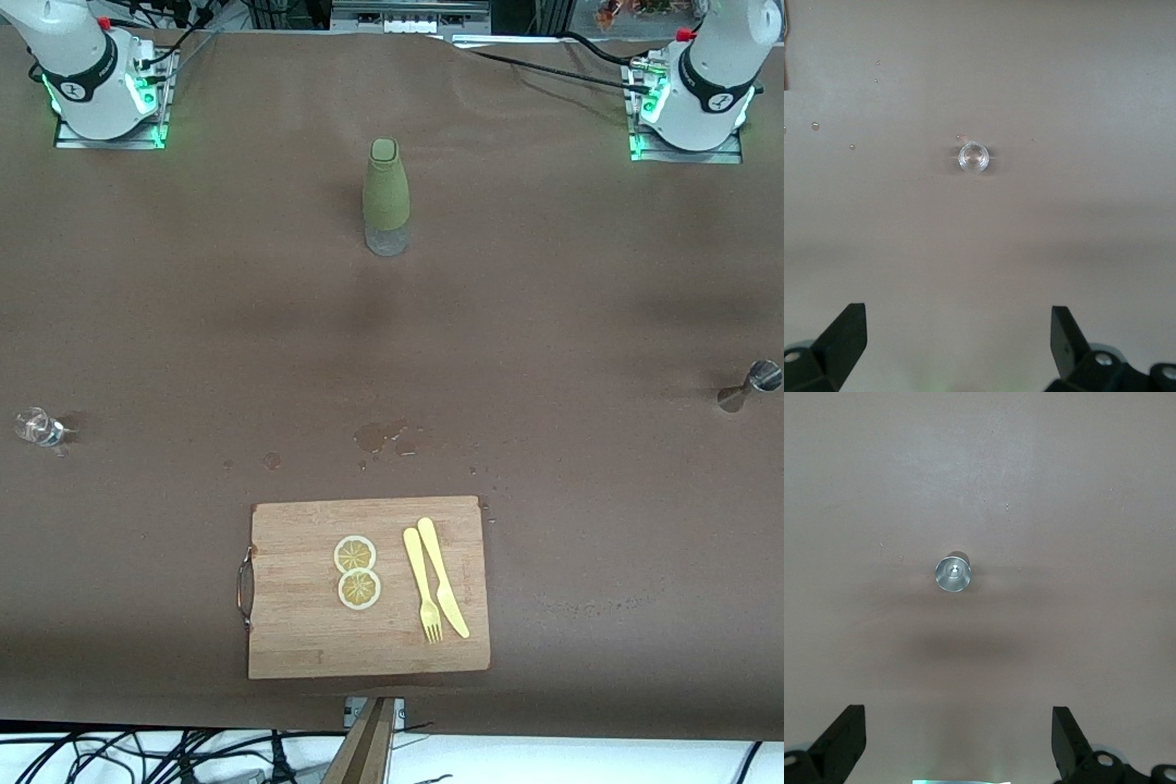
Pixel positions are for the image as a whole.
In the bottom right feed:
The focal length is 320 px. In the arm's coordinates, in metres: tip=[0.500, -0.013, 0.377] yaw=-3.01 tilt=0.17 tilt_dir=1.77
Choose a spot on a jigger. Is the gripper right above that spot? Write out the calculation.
Jigger: at (952, 574)
Going straight down, the gripper lands at: (971, 570)
Error right in the image ~ -0.024 m
Error up in the image ~ 0.016 m
Image right, in the arm's axes = (cos(yaw), sin(yaw)) = (cos(-3.01), sin(-3.01)) = (-0.991, -0.131)
Image up, in the arm's axes = (-sin(yaw), cos(yaw)) = (0.131, -0.991)
Move = error right * image right + error up * image up = -0.024 * (-0.991, -0.131) + 0.016 * (0.131, -0.991) = (0.026, -0.013) m
Target = tip + move = (0.500, -0.013) + (0.026, -0.013) = (0.526, -0.026) m
Distance to move = sqrt(0.026**2 + (-0.013)**2) = 0.029 m
Lined up (within 0.02 m)? 0.029 >= 0.02, so no
